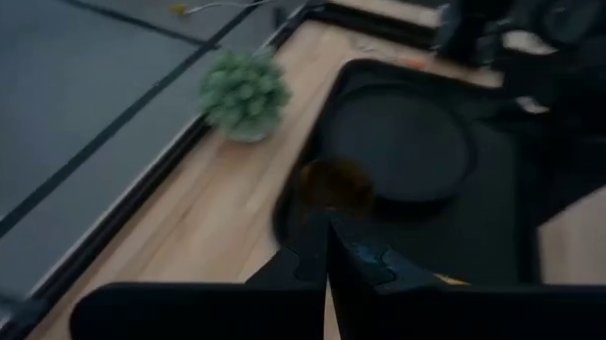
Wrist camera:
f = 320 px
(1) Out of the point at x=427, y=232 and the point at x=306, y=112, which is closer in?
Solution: point at x=427, y=232
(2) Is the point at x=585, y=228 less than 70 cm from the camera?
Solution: yes
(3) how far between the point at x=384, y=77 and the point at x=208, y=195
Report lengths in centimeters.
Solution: 41.4
